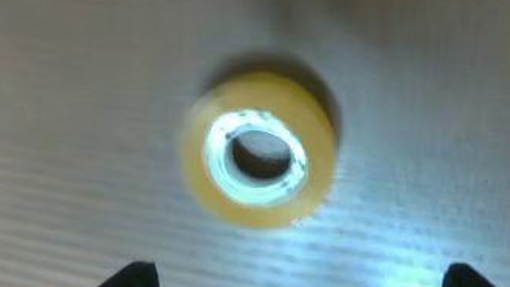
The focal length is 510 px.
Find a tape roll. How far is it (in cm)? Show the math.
Pixel: (261, 103)
Edge pixels: (183, 151), (335, 151)
Size in the image = 335 − 183 = 152 px
True size ≈ 5.3 cm
Distance = focal length × true size / size in the image = 510 × 5.3 / 152 = 17.8 cm
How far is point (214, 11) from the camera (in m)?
0.183
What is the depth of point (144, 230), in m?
0.207
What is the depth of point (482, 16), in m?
0.172
